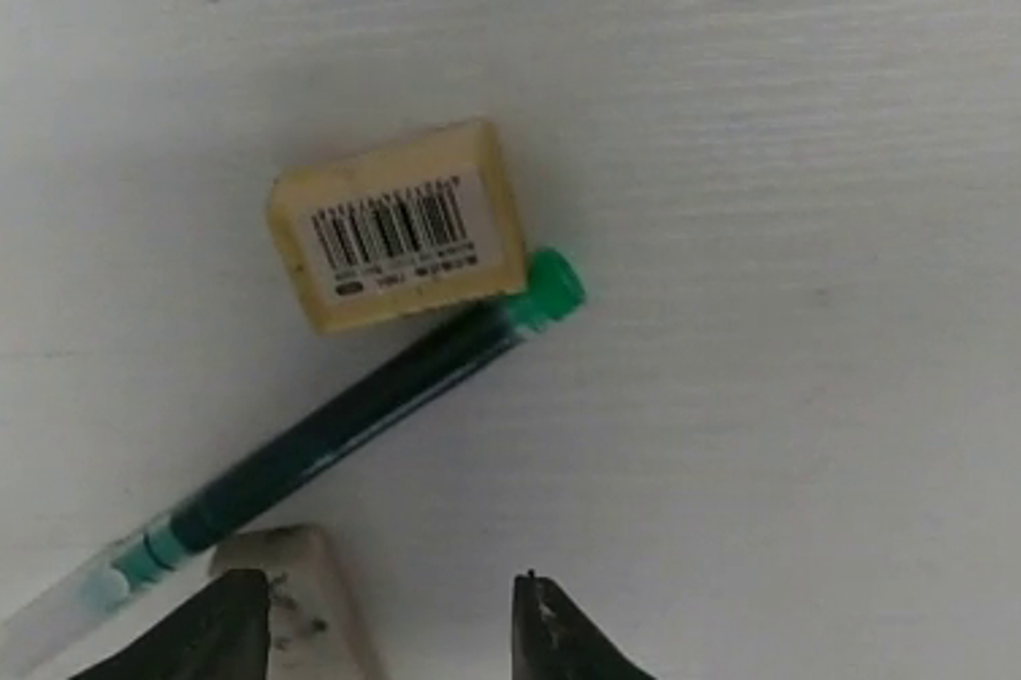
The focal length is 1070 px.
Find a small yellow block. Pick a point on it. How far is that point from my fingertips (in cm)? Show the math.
Where the fingertips would meet: at (385, 599), depth ≈ 14.9 cm
Small yellow block: at (404, 226), depth ≈ 14.4 cm
Ahead = object depth - fingertip depth = 14.4 - 14.9 = -0.5 cm
Right of the fingertips ≈ 0.3 cm
Down from the fingertips ≈ -5.1 cm
Total distance = √(ahead² + right² + down²) = √((-0.5)² + 0.3² + (-5.1)²) = 5.1 cm
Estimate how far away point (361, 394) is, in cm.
17.3
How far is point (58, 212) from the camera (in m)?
0.162
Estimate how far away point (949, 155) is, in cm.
14.5
